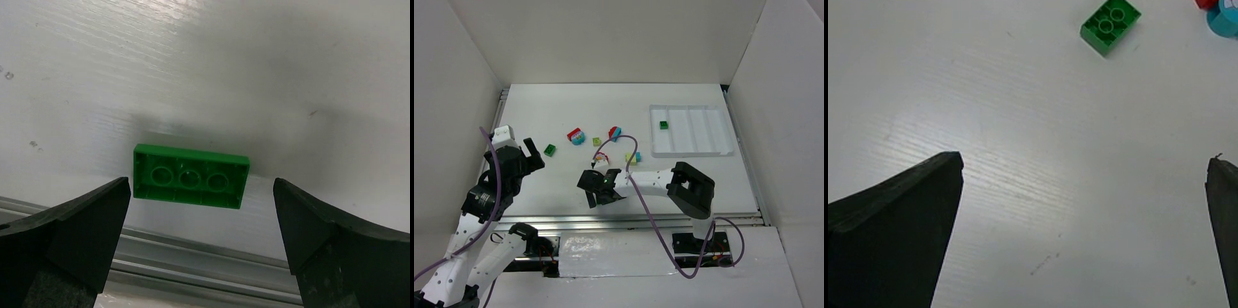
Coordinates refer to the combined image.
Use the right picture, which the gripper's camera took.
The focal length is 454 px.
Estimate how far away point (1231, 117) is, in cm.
42.2
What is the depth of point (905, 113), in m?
0.379
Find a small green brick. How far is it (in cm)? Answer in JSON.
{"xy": [1112, 24], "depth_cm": 39.6}
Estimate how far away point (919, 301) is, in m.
0.117
